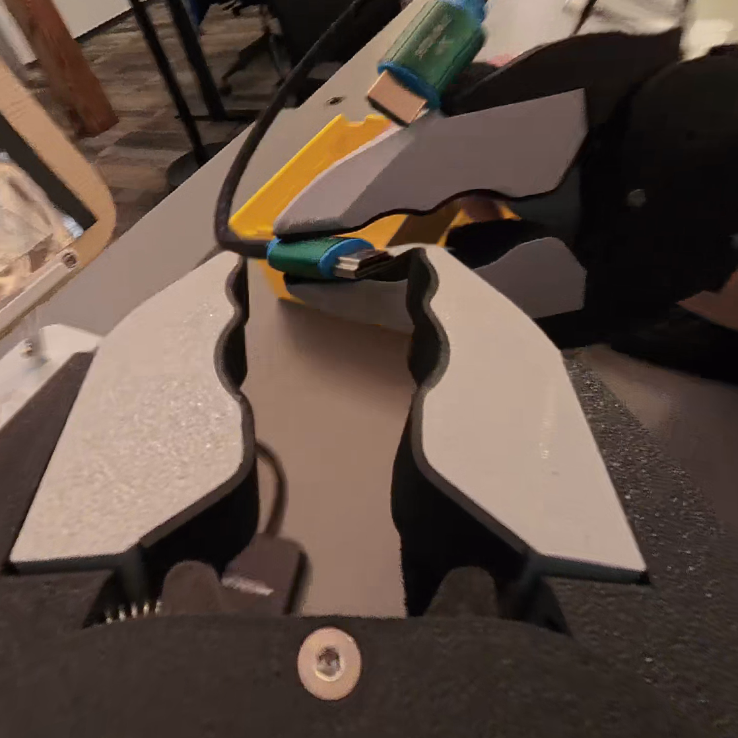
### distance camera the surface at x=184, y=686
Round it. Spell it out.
five centimetres

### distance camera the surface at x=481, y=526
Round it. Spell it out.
seven centimetres

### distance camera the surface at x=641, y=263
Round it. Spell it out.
seventeen centimetres

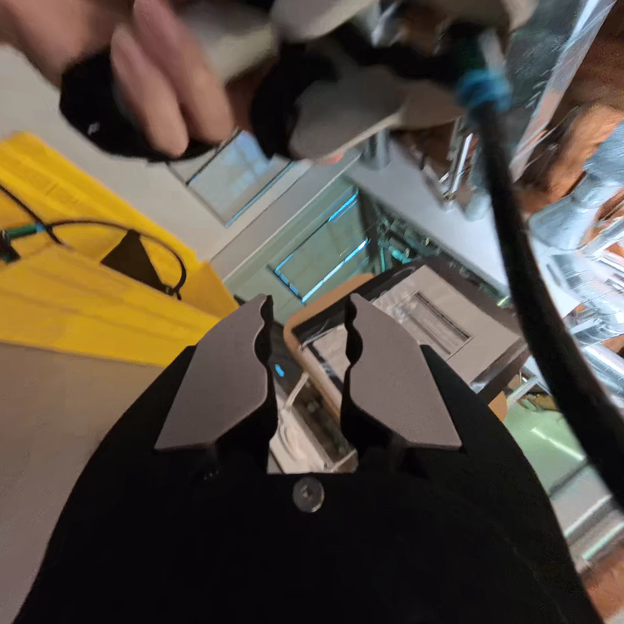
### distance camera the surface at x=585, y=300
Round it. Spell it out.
two hundred eighteen centimetres

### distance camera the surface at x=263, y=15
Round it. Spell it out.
ten centimetres

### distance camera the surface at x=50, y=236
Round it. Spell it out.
thirty centimetres

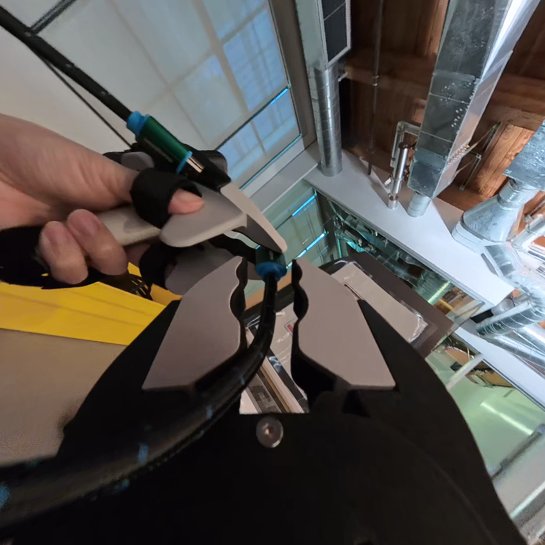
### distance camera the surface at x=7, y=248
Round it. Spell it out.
twelve centimetres

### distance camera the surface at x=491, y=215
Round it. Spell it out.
two hundred nine centimetres

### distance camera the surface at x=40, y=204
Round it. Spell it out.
thirteen centimetres

